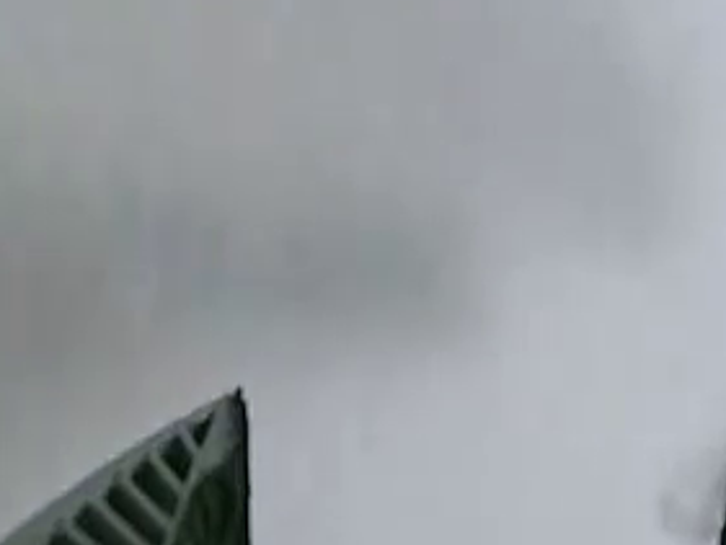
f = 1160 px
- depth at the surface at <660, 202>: 148 mm
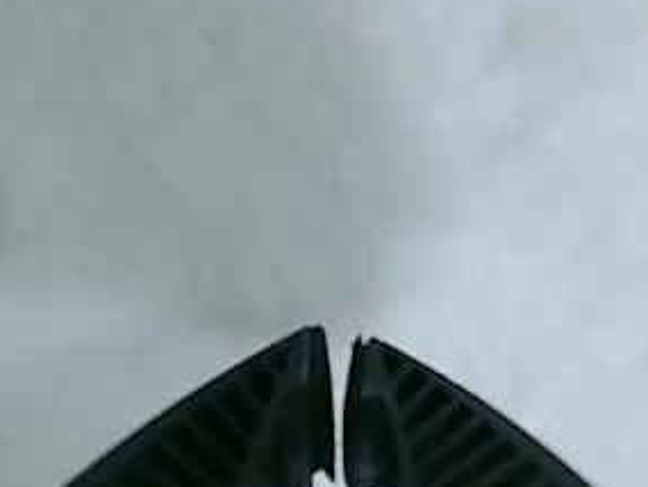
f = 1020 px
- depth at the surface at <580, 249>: 131 mm
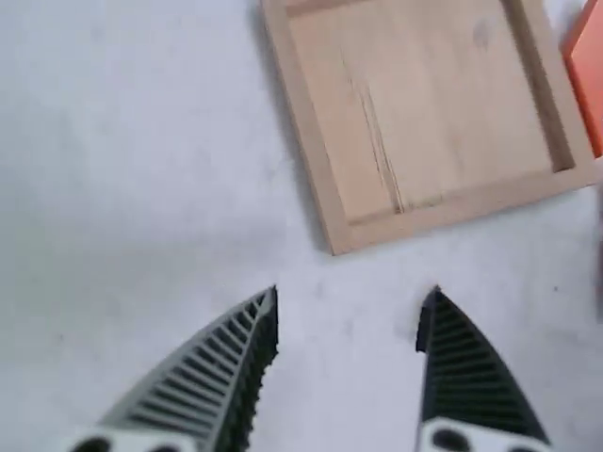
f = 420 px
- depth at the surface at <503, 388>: 88 mm
